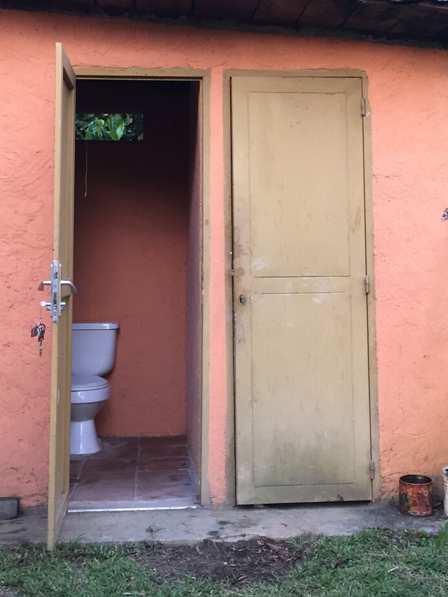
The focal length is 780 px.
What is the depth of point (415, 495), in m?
4.074
